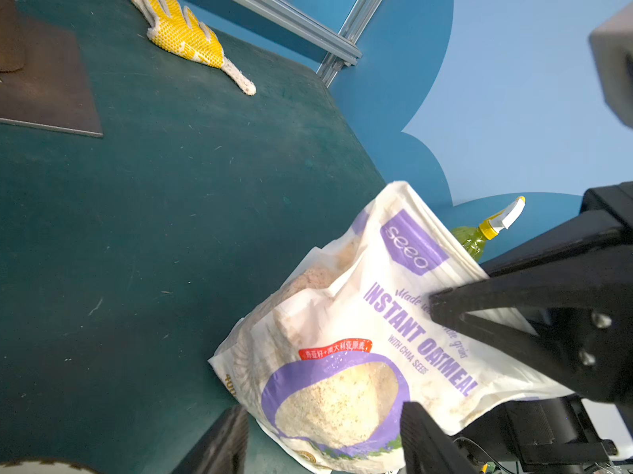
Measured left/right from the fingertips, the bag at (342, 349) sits 0.008 m right.
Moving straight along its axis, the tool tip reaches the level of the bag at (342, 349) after 0.037 m.
